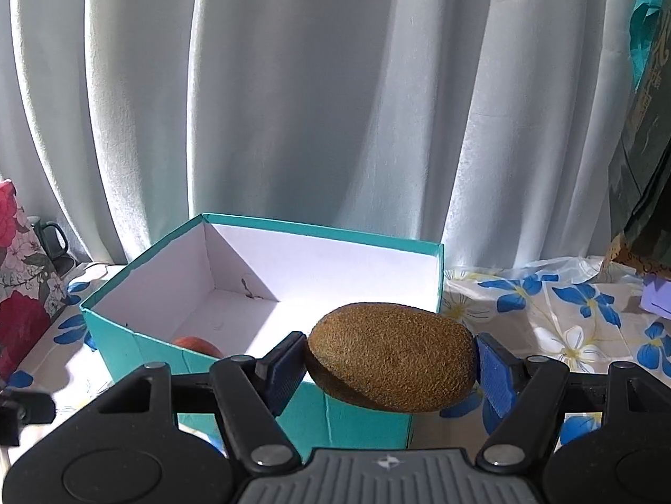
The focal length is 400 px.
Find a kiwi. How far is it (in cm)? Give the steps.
Location: (381, 356)
Edges: (308, 349), (476, 365)
Apparent size = √((476 − 308)² + (365 − 349)²) = 169 px
Real size ≈ 5.7 cm
Depth = focal length × real size / apparent size = 400 × 5.7 / 169 = 13.5 cm
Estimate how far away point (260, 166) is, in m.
0.464
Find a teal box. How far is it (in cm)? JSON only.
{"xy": [234, 282], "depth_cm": 46.7}
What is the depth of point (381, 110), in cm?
45.9
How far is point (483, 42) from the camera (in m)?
0.419
